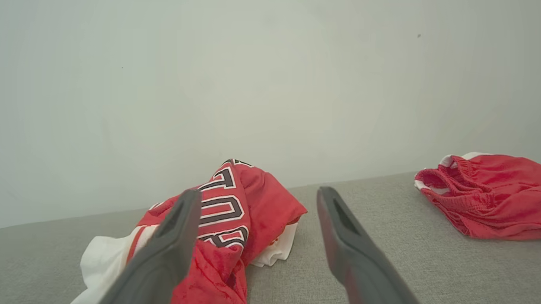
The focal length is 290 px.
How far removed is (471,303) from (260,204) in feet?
0.657

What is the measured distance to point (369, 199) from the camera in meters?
0.397

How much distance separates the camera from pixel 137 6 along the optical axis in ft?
1.919

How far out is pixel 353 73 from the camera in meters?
0.586

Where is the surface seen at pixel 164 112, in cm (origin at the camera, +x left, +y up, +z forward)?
(22.4, 8.3, 62.9)

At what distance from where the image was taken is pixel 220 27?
22.92 inches

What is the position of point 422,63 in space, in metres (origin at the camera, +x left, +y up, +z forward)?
(-0.289, 0.168, 0.572)

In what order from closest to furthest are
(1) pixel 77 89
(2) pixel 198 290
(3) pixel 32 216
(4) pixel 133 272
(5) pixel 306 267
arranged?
(4) pixel 133 272, (2) pixel 198 290, (5) pixel 306 267, (1) pixel 77 89, (3) pixel 32 216

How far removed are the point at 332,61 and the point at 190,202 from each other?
0.540 meters

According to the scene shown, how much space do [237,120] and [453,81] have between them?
0.432 metres

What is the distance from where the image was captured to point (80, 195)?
694 millimetres

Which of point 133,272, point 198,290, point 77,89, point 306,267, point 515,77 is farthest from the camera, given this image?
point 77,89

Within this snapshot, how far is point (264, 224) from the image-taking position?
28.0 cm

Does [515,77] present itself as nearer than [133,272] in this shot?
No

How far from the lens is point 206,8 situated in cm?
57.6

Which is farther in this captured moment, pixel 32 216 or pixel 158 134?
pixel 32 216

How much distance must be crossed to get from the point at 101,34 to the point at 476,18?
28.03 inches

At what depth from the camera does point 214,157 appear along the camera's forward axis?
2.122 ft

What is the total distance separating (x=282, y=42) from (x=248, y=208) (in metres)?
0.398

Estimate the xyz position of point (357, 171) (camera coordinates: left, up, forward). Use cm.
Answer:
(-19.2, -4.3, 63.3)

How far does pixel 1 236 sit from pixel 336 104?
26.94 inches

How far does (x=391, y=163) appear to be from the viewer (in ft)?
2.045

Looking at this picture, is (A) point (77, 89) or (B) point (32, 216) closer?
(A) point (77, 89)
